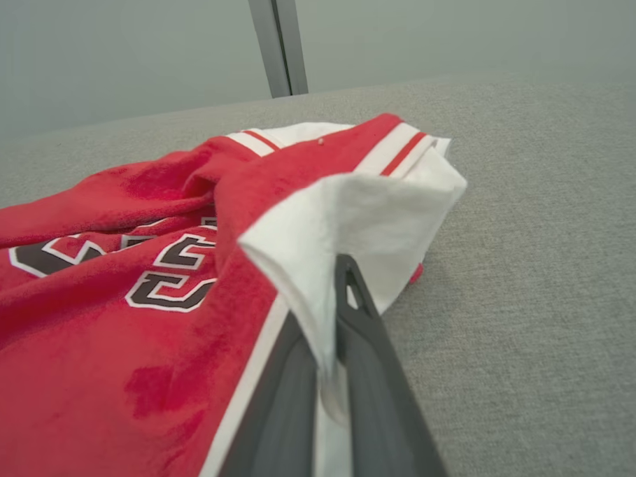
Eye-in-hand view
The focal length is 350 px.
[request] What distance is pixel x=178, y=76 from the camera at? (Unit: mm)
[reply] about 644 millimeters
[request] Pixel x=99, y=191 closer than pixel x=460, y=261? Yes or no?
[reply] no
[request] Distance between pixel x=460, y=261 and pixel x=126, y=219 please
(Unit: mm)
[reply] about 192 millimeters
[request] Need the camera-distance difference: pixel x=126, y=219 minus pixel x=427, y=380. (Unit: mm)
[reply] about 61 millimeters
